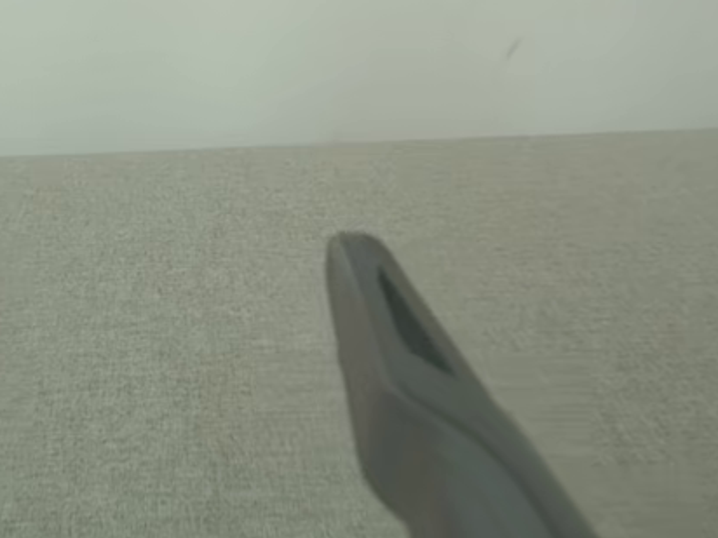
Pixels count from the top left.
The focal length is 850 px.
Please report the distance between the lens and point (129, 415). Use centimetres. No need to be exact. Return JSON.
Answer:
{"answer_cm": 26}
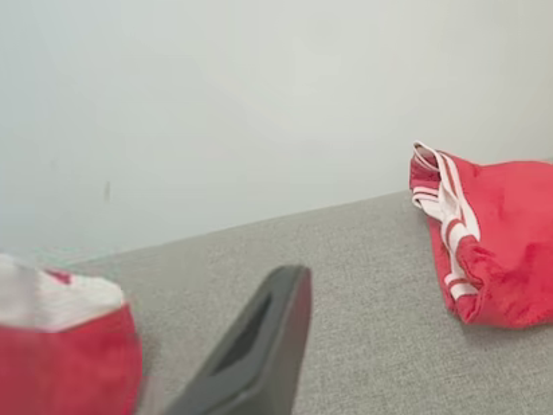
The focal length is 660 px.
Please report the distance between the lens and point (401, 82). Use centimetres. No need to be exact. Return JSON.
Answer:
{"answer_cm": 60}
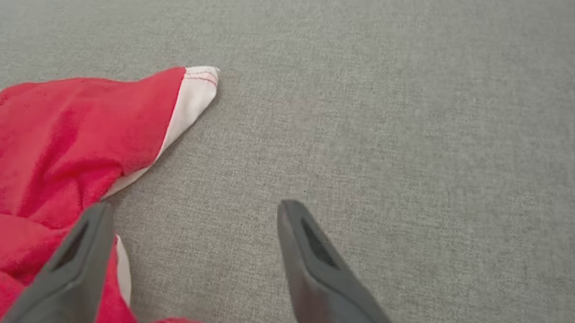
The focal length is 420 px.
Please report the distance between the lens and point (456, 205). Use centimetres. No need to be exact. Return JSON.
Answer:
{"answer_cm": 19}
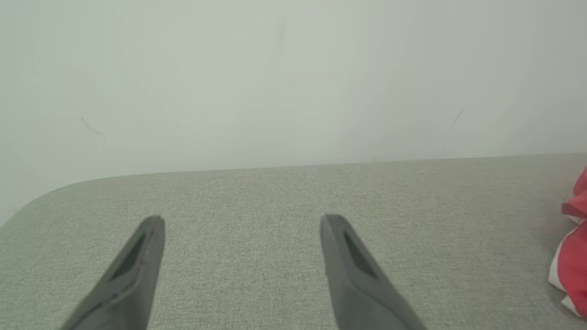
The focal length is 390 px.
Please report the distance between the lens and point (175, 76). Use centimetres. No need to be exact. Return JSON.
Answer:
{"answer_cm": 58}
